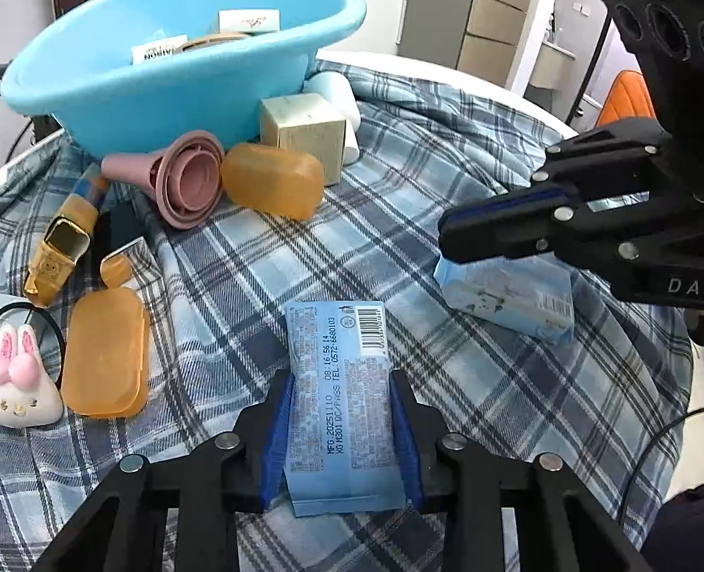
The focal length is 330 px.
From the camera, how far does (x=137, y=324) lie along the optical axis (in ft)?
0.40

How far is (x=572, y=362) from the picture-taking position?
0.15 m

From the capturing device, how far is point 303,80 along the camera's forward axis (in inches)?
9.04

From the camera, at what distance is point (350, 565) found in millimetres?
89

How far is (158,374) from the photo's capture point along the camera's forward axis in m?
0.12

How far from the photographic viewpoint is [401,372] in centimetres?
11.6

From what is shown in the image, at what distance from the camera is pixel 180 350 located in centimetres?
12.3

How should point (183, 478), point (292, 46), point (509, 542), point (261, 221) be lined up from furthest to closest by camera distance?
point (261, 221), point (292, 46), point (509, 542), point (183, 478)

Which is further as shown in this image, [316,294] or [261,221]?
[261,221]

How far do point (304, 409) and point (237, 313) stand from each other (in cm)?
6.7

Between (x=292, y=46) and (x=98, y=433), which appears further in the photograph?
(x=292, y=46)

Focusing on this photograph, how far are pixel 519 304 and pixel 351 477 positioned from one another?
11.1 centimetres

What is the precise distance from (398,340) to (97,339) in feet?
0.46

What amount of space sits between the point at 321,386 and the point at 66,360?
0.12 metres

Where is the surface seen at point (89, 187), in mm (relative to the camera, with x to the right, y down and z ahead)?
(-144, -56, 132)

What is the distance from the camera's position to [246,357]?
0.448ft

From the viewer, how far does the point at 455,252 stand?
123 millimetres

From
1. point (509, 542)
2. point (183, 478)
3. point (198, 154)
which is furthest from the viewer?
point (198, 154)

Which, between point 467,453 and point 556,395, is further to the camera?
point 556,395

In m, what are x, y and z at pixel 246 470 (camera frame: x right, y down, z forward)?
(-0.026, 0.045, 0.068)

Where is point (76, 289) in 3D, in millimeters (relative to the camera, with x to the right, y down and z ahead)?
(-159, 1, 140)

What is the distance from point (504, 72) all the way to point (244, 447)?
87.60 inches

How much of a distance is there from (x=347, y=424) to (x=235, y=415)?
1.90 inches
